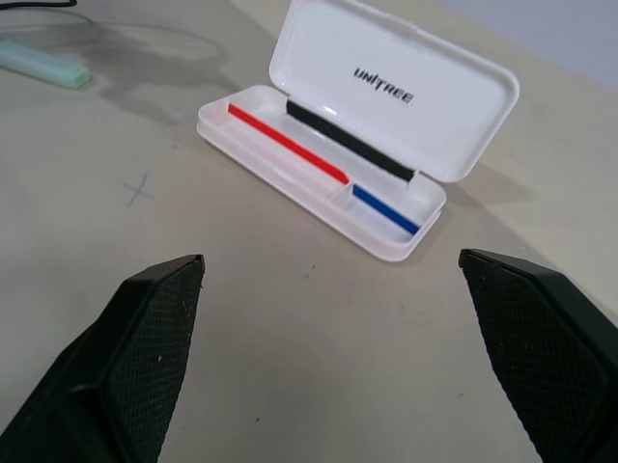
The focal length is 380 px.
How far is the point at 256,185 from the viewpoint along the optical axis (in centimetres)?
27.9

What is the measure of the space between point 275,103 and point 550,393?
32.9cm

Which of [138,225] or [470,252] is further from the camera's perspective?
[138,225]

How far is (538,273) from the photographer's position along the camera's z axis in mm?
74

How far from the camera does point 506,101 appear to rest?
258mm

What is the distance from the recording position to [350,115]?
0.328 metres

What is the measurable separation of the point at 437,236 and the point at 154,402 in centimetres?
23.9

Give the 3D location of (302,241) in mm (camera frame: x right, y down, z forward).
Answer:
(-1, 7, 250)

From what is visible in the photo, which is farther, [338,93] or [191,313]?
[338,93]

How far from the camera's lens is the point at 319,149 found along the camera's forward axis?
32.0 centimetres

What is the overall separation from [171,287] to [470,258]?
7.4cm

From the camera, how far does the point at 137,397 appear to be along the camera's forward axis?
64 mm

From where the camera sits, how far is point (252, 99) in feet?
1.117

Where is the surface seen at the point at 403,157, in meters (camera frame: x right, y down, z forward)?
(0.081, -0.061, 0.312)

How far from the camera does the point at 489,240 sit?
28.1cm

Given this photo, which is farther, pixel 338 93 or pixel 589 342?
pixel 338 93

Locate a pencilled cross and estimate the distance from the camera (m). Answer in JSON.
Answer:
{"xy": [139, 190], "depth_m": 0.255}

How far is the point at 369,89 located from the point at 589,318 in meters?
0.280
